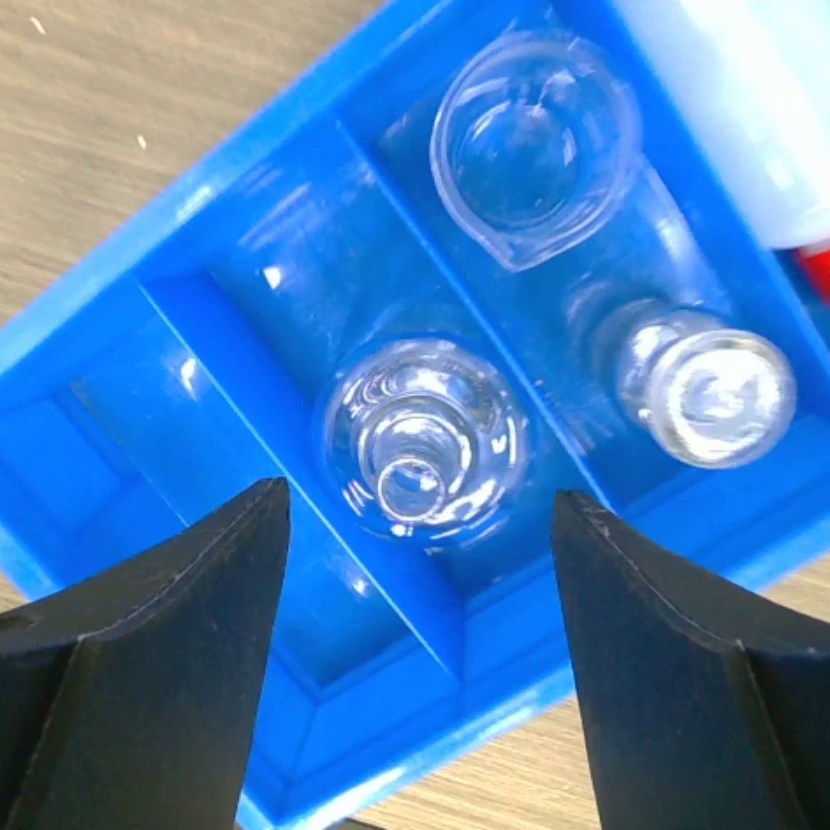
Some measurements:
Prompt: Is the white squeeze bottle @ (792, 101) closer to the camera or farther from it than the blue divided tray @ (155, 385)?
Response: closer

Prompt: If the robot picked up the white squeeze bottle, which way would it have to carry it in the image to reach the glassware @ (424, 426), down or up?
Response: down

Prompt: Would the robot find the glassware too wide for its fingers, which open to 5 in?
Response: no

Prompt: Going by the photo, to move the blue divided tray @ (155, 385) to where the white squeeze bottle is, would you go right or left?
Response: right

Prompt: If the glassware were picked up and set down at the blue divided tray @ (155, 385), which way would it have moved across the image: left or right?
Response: left

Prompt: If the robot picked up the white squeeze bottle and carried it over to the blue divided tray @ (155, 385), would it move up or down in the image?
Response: down

